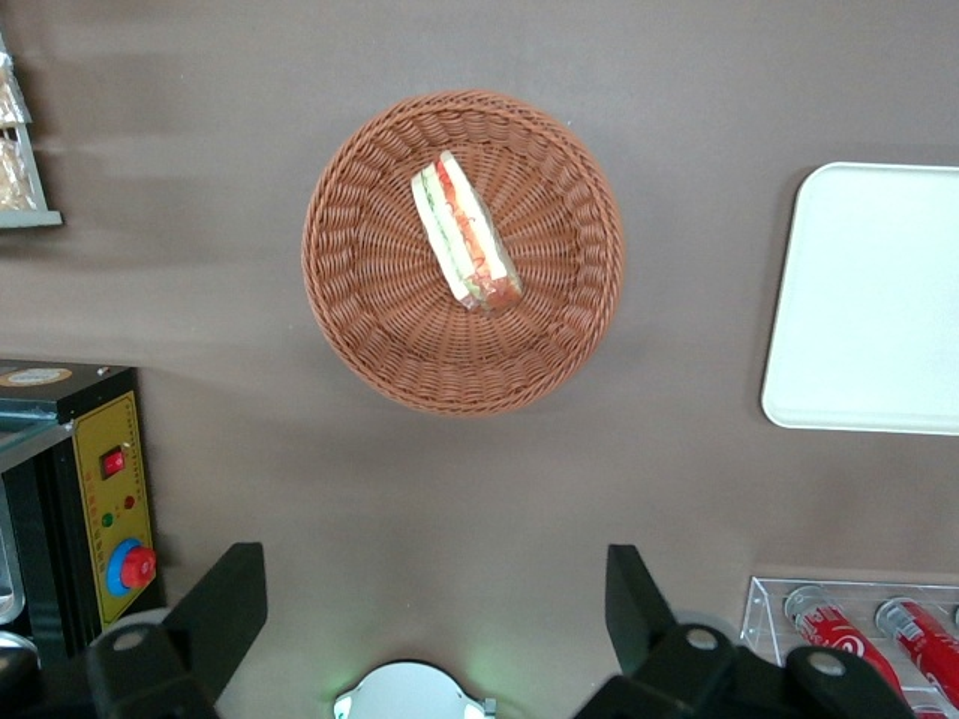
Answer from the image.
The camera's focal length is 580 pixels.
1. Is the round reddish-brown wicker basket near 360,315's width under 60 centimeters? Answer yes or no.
yes
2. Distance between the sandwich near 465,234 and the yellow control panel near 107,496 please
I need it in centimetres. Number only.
45.3
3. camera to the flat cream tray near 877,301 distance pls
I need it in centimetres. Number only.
57.7
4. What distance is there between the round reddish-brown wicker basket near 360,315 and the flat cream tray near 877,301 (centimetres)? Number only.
51.7
